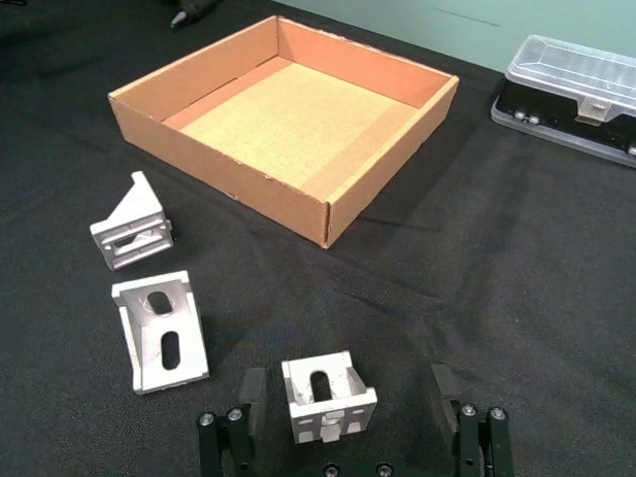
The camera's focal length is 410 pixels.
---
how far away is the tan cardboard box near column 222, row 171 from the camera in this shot The camera is 274 millimetres from the tan cardboard box near column 222, row 171.
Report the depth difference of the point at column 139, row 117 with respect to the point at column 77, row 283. The point at column 139, row 117 sits 56 millimetres further back.
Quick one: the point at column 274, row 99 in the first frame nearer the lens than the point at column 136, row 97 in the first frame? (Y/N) N
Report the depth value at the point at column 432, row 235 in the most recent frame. About 278 millimetres from the camera.
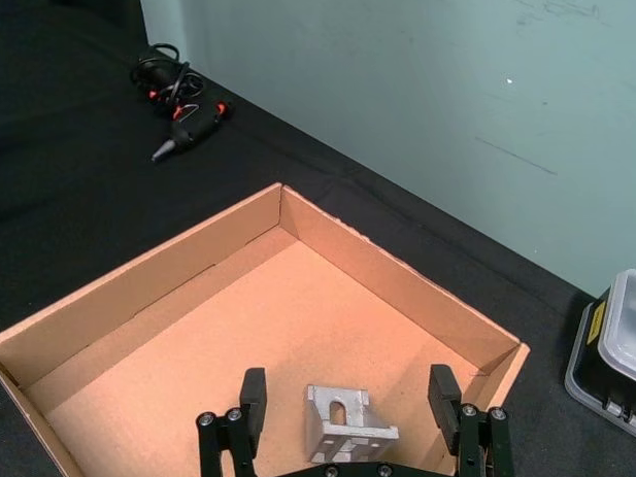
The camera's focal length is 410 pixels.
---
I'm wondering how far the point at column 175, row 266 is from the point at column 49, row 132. That's roughly 236 millimetres.
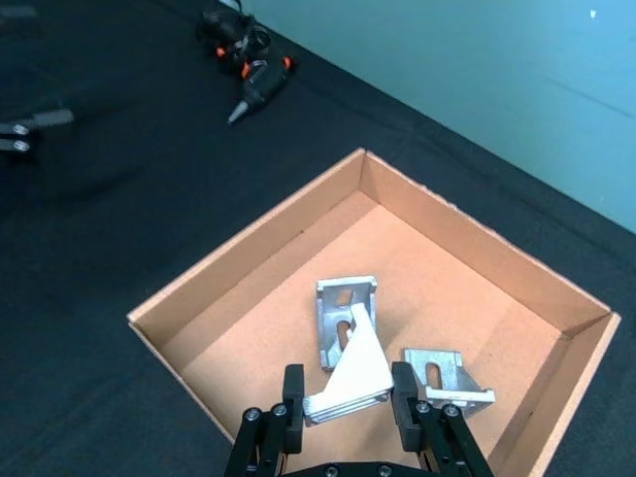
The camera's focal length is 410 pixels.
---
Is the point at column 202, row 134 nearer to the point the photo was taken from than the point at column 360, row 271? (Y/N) N
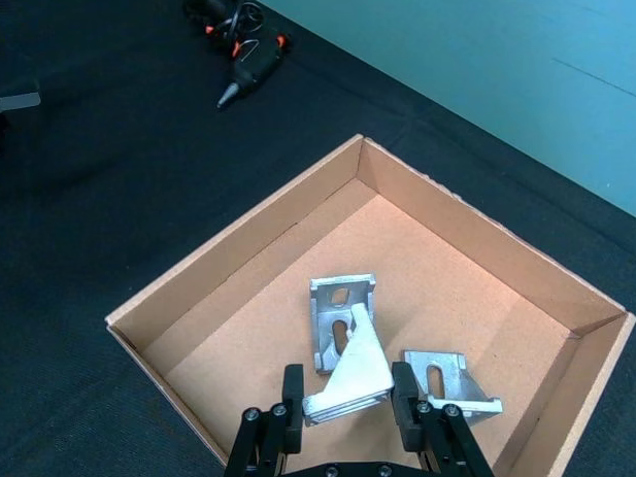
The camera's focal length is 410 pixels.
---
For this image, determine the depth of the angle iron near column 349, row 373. 153 millimetres.
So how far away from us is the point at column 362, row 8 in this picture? I'd estimate 704 millimetres.
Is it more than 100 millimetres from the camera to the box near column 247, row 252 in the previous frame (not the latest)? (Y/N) Y
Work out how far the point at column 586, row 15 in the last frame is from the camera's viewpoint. Looks like 485 millimetres.
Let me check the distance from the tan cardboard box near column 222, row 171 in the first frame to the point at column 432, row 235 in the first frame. It comes to 149 millimetres.
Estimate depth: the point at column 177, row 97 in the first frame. Depth: 350 millimetres.
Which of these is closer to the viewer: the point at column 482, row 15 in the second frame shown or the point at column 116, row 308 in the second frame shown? That's the point at column 116, row 308 in the second frame shown.
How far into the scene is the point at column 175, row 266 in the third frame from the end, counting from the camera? Its depth is about 261 millimetres.
